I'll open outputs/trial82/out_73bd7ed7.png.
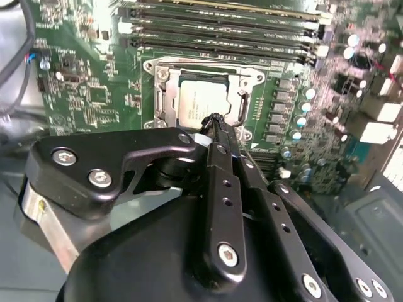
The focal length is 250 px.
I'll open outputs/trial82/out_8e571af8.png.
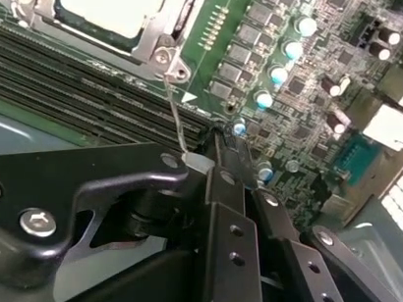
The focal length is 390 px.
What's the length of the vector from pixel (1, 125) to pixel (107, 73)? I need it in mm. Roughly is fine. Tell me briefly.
Somewhere around 65 mm.
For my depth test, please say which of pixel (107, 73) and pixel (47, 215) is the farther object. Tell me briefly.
Looks like pixel (107, 73).
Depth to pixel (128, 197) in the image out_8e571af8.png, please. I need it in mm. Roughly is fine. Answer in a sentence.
That's 108 mm.
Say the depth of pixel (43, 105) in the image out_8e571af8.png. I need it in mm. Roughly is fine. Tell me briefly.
213 mm or so.
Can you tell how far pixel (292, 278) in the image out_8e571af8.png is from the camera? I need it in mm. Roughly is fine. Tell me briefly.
Close to 89 mm.
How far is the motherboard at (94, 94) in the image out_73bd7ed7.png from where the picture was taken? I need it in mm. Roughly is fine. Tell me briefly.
Looks like 223 mm.
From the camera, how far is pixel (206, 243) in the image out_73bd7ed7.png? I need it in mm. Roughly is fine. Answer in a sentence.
Pixel (206, 243) in the image out_73bd7ed7.png sits about 65 mm away.
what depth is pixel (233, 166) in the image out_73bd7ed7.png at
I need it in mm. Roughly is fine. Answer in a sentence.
It's roughly 128 mm from the lens.
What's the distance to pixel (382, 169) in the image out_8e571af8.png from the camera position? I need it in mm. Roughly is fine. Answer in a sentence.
That's 208 mm.
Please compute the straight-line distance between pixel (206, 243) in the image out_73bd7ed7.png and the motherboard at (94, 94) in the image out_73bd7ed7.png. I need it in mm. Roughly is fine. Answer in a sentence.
I'd say 200 mm.
